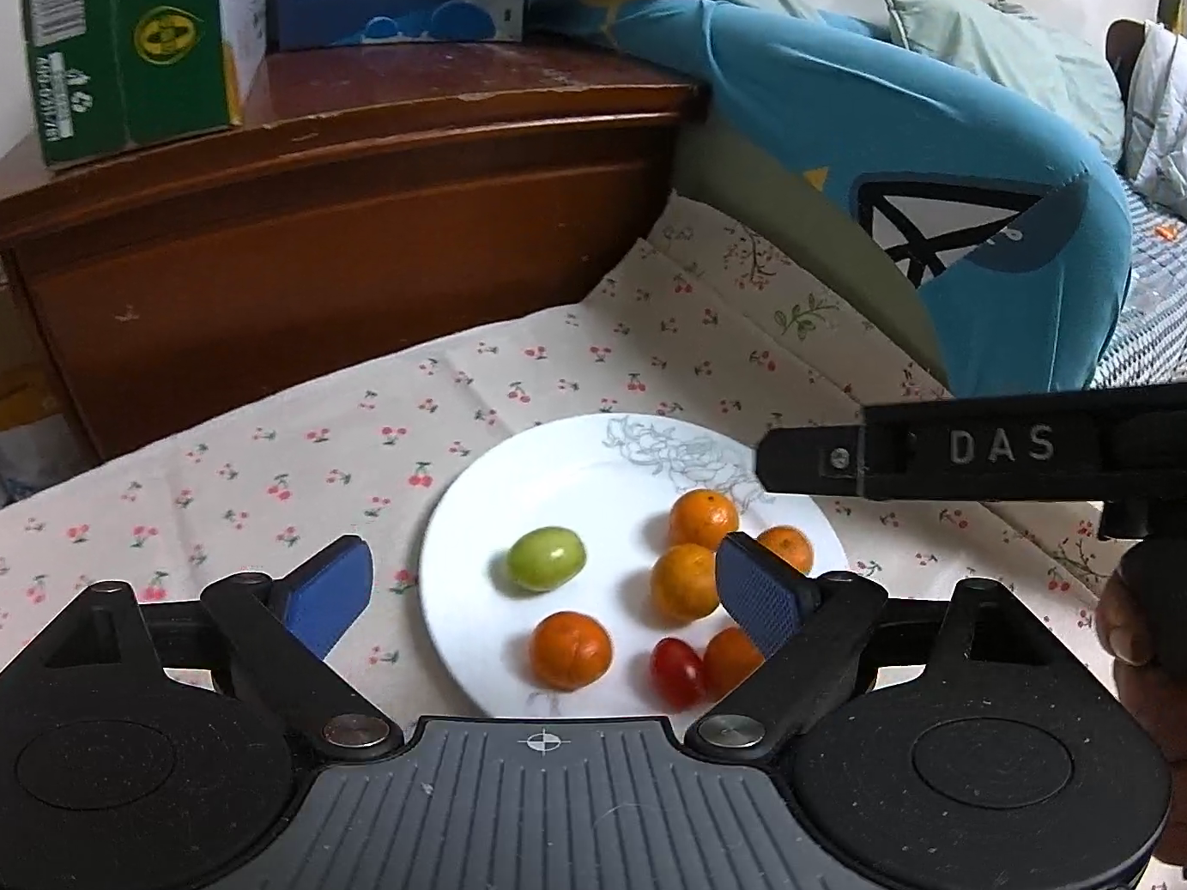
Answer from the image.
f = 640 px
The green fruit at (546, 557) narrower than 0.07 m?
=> Yes
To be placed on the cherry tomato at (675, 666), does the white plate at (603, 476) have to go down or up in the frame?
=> Down
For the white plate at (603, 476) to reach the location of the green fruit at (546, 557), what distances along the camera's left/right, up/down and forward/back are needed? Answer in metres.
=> Left 0.030 m; down 0.026 m; back 0.066 m
